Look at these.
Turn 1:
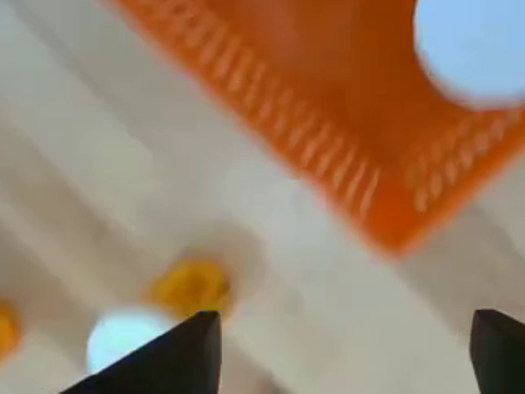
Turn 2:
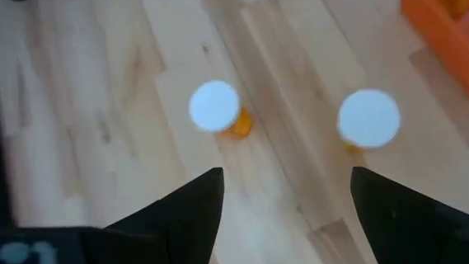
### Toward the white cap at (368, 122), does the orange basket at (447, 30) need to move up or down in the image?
down

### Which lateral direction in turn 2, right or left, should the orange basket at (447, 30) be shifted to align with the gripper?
left

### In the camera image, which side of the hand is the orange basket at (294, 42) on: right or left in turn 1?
left

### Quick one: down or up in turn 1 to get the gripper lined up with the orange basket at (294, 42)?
up

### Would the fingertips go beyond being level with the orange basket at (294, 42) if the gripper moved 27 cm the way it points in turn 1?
yes

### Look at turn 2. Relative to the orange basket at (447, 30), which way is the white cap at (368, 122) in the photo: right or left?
left

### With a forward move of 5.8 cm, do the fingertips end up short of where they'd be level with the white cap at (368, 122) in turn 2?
yes

